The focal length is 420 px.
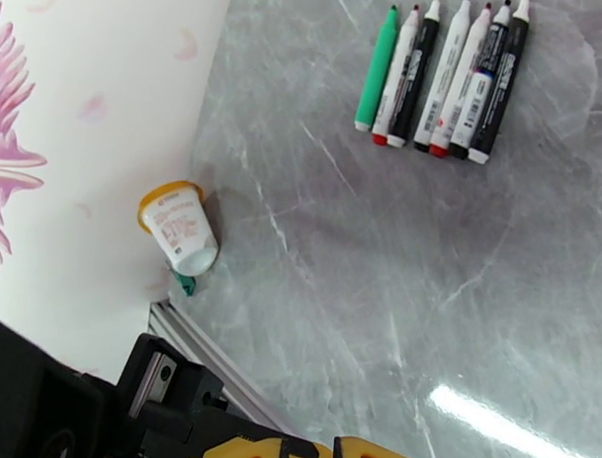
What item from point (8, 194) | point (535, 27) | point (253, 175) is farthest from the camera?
point (8, 194)

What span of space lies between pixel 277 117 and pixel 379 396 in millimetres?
316

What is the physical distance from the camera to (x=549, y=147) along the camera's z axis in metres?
0.232

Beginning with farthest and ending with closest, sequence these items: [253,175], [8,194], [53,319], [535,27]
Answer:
[53,319] > [8,194] > [253,175] > [535,27]

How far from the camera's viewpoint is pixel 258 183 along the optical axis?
0.485m

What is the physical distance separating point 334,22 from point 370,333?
314mm

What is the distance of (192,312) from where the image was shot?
0.598 m

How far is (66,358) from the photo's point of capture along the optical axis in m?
0.651

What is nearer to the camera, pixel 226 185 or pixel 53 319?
pixel 226 185

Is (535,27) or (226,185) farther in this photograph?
(226,185)

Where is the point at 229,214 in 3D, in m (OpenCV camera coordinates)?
(-0.090, -0.019, 0.530)

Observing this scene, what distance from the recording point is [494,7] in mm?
262

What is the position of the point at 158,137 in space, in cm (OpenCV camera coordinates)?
(-23.8, -15.5, 66.2)

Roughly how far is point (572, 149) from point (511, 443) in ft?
0.652

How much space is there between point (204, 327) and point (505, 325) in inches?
16.69

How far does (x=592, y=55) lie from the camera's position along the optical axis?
0.203m

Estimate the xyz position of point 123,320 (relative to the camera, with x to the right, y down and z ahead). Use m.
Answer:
(-0.327, 0.163, 0.705)

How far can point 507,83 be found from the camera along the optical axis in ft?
0.807

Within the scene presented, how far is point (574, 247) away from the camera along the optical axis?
21.5cm

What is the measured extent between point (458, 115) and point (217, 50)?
1.522 feet

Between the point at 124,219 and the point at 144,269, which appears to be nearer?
the point at 124,219

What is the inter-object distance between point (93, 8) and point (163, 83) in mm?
188

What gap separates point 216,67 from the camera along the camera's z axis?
0.605m
